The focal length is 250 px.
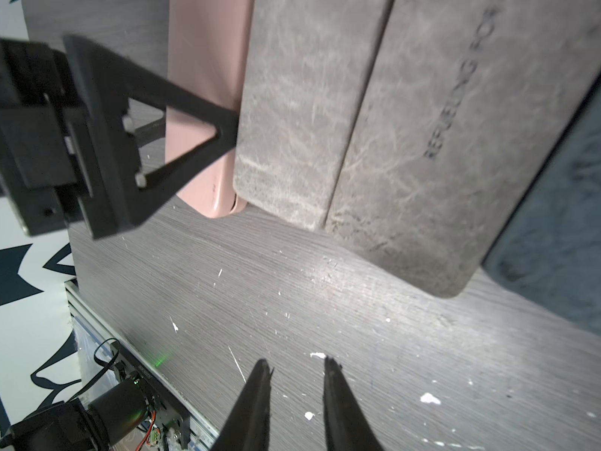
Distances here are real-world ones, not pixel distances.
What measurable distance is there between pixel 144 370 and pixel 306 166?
43.6 cm

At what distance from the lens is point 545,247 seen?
3.25 inches

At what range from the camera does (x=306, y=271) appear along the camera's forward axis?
18.5 cm

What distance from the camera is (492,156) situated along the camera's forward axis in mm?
85

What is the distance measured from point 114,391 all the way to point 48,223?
1.248ft

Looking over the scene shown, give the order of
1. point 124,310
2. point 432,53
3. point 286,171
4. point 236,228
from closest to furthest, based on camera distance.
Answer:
point 432,53
point 286,171
point 236,228
point 124,310

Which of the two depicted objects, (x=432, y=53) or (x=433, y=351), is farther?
(x=433, y=351)

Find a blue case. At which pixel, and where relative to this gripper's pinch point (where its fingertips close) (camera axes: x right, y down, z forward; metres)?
[597,233], offset (0.088, -0.049, -0.019)

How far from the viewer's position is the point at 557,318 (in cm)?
11.1

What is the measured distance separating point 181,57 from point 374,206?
0.144 m

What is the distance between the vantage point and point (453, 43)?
8.5 centimetres

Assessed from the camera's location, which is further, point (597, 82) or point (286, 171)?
point (286, 171)

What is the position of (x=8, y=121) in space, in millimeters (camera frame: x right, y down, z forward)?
(-92, -31, 80)

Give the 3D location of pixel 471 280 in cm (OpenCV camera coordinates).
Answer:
(8.7, 2.6, 12.7)

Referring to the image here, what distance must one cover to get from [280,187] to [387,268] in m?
0.067

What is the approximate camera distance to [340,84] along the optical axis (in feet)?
0.358

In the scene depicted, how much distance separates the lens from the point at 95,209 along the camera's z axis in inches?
4.06

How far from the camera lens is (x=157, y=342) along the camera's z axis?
36.6cm
